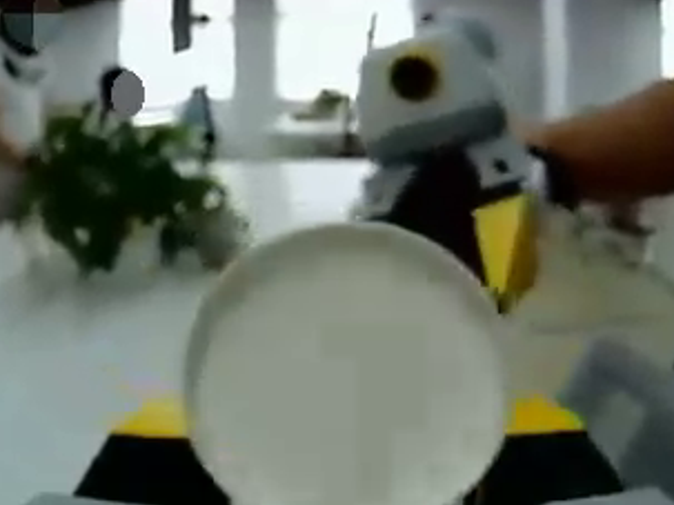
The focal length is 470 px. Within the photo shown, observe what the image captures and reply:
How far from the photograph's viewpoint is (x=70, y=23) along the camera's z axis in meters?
4.90

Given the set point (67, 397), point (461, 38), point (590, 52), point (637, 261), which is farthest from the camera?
point (590, 52)

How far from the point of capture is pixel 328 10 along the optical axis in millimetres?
4628

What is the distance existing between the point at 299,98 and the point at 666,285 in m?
4.02

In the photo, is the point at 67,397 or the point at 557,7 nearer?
the point at 67,397

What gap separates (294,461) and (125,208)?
28.28 inches

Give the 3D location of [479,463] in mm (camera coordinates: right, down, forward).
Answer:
(28, 43, 85)

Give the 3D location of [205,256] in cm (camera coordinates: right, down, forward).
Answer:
(-24.5, 1.1, 86.4)

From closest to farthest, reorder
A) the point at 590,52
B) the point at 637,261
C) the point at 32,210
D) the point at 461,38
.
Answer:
1. the point at 461,38
2. the point at 32,210
3. the point at 637,261
4. the point at 590,52

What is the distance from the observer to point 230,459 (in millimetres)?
89

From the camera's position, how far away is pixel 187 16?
1998 mm

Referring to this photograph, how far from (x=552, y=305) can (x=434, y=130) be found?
241.7cm

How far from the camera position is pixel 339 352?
94mm

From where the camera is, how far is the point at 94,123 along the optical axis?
0.78 metres

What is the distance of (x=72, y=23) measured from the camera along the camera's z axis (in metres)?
4.90

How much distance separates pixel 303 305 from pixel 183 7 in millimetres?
2404

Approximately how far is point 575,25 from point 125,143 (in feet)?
14.86

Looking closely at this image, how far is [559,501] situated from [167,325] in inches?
27.35

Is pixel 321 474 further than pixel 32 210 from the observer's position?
No

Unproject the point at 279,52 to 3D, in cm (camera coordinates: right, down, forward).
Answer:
(-63.7, -217.9, 482.1)

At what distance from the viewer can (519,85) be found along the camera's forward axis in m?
4.63

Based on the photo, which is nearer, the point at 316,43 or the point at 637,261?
the point at 637,261

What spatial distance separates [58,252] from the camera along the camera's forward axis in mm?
935
